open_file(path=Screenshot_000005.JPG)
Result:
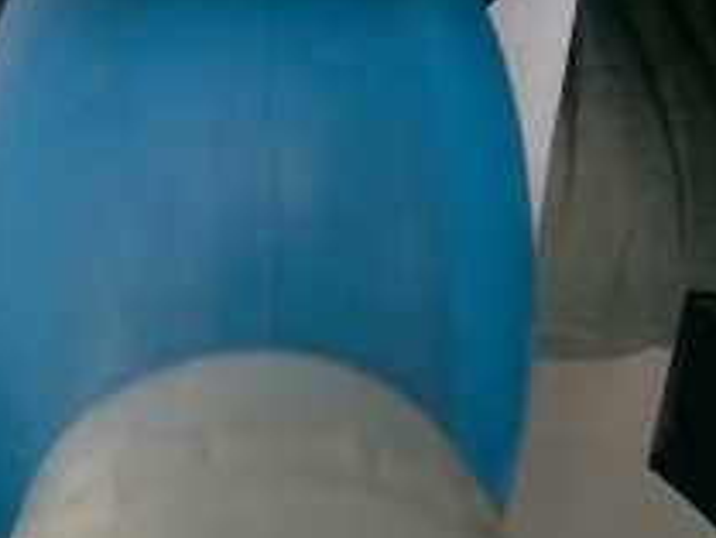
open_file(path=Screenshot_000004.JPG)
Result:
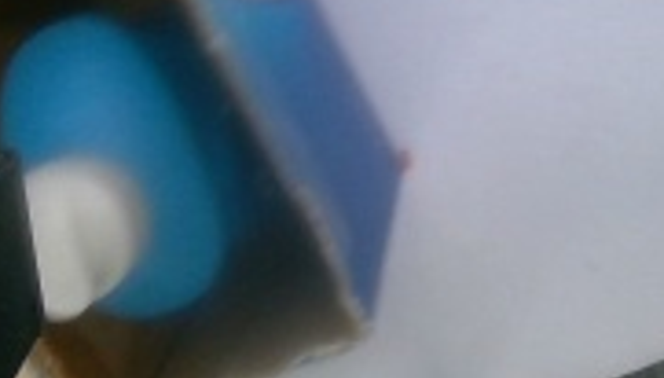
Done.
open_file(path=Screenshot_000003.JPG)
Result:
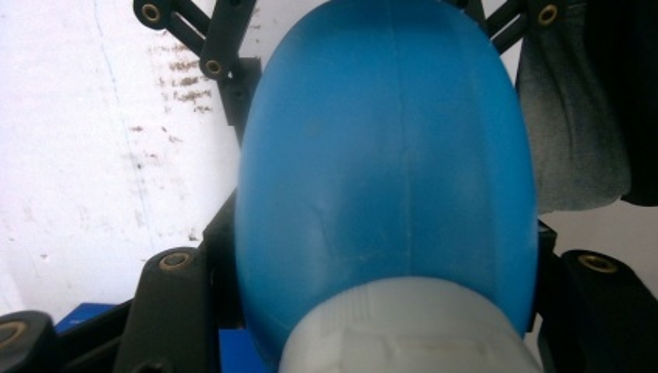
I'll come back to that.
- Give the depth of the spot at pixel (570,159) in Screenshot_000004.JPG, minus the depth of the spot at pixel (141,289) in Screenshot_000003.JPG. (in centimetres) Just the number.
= 28.9
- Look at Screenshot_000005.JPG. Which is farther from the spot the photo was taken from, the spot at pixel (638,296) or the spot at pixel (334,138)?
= spot at pixel (638,296)
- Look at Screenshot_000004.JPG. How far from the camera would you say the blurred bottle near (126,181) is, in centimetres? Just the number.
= 19.8
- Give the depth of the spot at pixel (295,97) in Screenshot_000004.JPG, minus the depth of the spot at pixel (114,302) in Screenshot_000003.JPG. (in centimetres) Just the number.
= -9.5
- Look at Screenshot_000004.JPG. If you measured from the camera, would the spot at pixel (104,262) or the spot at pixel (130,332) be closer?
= spot at pixel (104,262)
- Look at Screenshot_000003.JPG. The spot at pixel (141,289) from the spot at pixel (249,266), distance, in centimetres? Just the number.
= 2.2
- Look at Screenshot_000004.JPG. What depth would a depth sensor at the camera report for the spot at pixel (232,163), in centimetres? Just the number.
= 23.6
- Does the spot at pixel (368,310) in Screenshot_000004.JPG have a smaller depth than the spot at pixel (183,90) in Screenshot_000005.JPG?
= No
